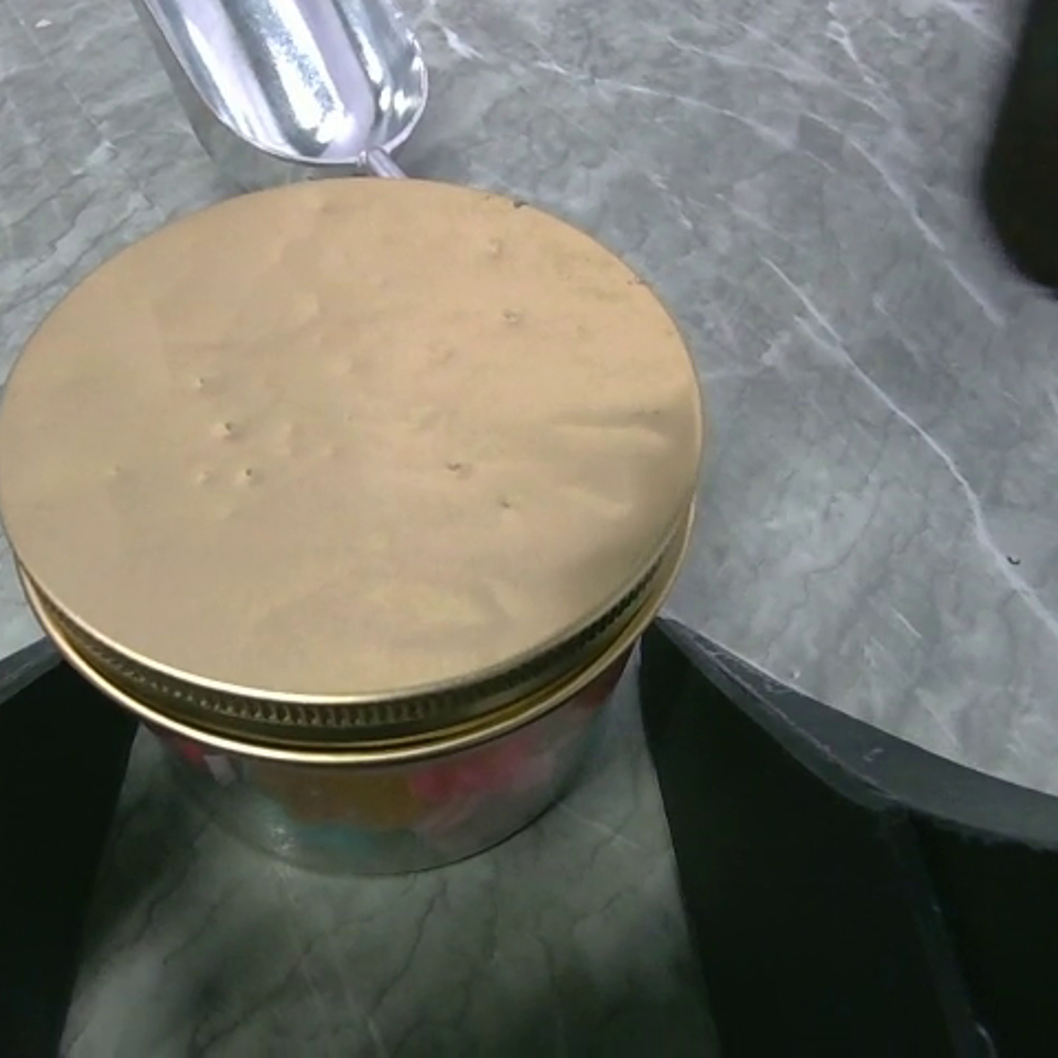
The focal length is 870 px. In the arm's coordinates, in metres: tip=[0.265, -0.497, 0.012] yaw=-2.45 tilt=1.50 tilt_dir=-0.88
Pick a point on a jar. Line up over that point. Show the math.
Jar: pixel (349, 450)
Where the gripper would land: (392, 637)
Offset right in the picture ≈ -0.004 m
Offset up in the picture ≈ -0.011 m, ignoring height (the point only appears above the landing spot because of the viewpoint)
Picture right, in the arm's axes = (cos(yaw), sin(yaw)) = (cos(-2.45), sin(-2.45)) = (-0.770, -0.638)
Picture up, in the arm's axes = (-sin(yaw), cos(yaw)) = (0.638, -0.770)
Move = offset right · picture right + offset up · picture up = -0.004 · (-0.770, -0.638) + (-0.011) · (0.638, -0.770) = (-0.004, 0.011) m
Target = tip + move = (0.265, -0.497) + (-0.004, 0.011) = (0.261, -0.486) m
Distance to move = √((-0.004)² + 0.011²) = 0.012 m
Lined up already (within 0.02 m)? 0.012 < 0.02, so yes
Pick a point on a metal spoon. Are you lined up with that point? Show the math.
Metal spoon: pixel (294, 82)
Where the gripper would land: (392, 637)
Offset right in the picture ≈ -0.031 m
Offset up in the picture ≈ 0.150 m
Picture right, in the arm's axes = (cos(yaw), sin(yaw)) = (cos(-2.45), sin(-2.45)) = (-0.770, -0.638)
Picture up, in the arm's axes = (-sin(yaw), cos(yaw)) = (0.638, -0.770)
Move = offset right · picture right + offset up · picture up = -0.031 · (-0.770, -0.638) + 0.150 · (0.638, -0.770) = (0.120, -0.096) m
Target = tip + move = (0.265, -0.497) + (0.120, -0.096) = (0.385, -0.593) m
Distance to move = √(0.120² + (-0.096)²) = 0.154 m
Lined up (within 0.02 m)? 0.154 ≥ 0.02, so no
